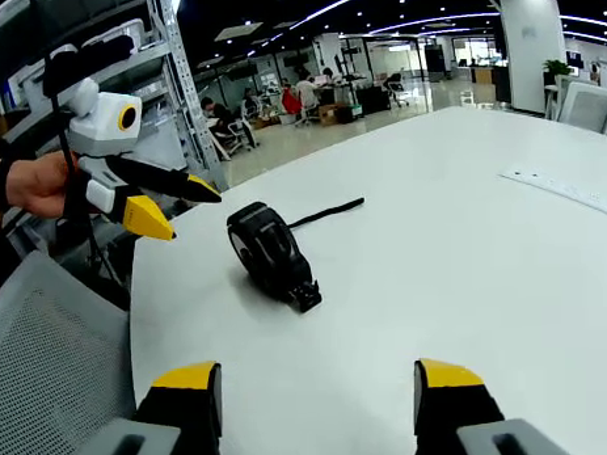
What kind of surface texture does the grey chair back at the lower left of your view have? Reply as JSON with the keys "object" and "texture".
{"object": "grey chair back", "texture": "mesh with many tiny holes"}
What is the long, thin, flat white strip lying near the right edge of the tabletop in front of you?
A ruler
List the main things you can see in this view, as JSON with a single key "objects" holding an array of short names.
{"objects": ["white table", "tape measure", "ruler", "hand-held gripper", "hand", "mesh chair", "metal shelving", "office chairs", "people", "pillar", "potted plant", "ceiling lights"]}
Please compute the straight-line distance between the tape measure at [270, 253] and point [549, 253]. Tell me briefly.
Roughly 0.295 m in a straight line.
